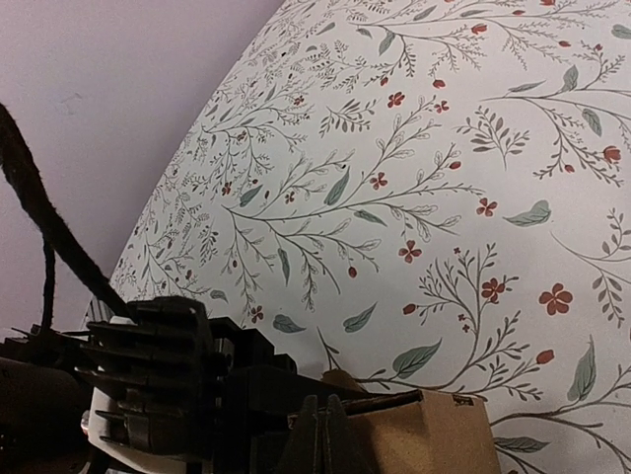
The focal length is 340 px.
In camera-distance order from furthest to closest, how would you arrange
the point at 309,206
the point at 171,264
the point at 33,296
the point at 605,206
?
1. the point at 33,296
2. the point at 171,264
3. the point at 309,206
4. the point at 605,206

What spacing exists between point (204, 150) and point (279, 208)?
0.22 meters

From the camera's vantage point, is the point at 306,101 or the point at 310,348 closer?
the point at 310,348

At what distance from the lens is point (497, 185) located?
18.2 centimetres

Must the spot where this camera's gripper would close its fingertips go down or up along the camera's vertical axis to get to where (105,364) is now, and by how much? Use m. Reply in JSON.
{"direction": "up", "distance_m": 0.026}

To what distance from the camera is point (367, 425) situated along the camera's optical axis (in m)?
0.09

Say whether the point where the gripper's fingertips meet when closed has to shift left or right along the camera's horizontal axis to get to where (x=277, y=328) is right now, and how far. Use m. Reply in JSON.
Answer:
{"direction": "left", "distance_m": 0.031}

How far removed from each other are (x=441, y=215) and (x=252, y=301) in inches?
6.43

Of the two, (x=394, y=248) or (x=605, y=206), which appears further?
(x=394, y=248)

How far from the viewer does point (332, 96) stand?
316mm

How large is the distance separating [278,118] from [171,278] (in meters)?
0.23

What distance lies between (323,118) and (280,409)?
0.26m

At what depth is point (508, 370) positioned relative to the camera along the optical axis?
0.14m

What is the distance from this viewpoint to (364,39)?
325 millimetres

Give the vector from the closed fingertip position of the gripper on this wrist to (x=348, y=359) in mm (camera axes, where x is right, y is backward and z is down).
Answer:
(19, -106, 25)

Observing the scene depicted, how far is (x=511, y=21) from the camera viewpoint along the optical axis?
0.21 meters

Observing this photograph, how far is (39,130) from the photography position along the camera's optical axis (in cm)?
40.2

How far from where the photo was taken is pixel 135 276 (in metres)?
0.45

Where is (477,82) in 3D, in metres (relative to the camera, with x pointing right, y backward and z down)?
(0.121, -0.216, -0.115)

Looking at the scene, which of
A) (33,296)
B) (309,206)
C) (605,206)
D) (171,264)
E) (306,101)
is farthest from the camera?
(33,296)

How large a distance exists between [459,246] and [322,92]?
0.23 meters

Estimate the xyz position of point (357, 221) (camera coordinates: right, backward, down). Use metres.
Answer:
(0.029, -0.238, -0.009)

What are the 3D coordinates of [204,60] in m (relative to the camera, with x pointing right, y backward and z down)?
(-0.210, -0.547, -0.325)

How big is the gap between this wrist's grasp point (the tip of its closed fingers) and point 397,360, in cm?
10.0

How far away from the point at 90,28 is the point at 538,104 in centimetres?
61.7

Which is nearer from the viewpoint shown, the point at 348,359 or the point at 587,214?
the point at 587,214

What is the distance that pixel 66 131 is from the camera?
43.4 centimetres
